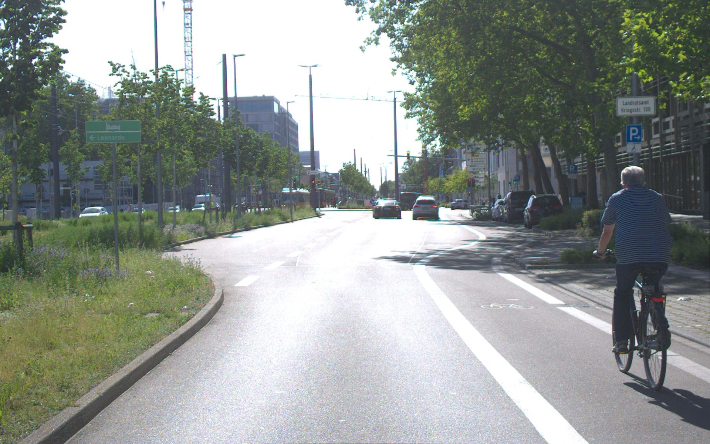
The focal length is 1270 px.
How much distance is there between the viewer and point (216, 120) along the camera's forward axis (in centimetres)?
5679

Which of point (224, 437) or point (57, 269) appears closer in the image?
point (224, 437)

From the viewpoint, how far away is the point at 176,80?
40.0 metres

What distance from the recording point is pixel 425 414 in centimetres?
917

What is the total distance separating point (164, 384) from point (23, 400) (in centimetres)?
201

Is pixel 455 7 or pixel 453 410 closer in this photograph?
pixel 453 410

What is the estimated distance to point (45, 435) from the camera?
309 inches

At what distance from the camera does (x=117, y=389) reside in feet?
32.0

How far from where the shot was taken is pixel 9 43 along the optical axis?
22.3m

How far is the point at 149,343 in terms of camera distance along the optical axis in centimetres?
1289

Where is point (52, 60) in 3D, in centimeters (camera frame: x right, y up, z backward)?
(-525, 272, -2217)

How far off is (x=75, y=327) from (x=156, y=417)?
404 cm

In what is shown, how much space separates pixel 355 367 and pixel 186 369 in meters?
1.54

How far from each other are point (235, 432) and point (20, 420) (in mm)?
1420

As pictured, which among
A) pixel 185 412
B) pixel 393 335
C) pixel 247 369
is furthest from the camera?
pixel 393 335

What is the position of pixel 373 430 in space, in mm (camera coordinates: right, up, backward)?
(138, -1410, -8442)

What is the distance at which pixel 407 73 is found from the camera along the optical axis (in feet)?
159

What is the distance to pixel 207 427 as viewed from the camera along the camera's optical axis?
866 cm

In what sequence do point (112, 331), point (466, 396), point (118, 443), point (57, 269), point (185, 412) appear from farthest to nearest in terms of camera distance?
point (57, 269) > point (112, 331) > point (466, 396) > point (185, 412) > point (118, 443)

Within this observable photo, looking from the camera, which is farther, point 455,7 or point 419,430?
point 455,7

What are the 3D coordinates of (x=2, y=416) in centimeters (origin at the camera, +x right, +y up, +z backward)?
(-226, -127, -819)

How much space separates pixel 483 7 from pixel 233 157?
27530 mm

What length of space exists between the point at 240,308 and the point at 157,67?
22847 mm
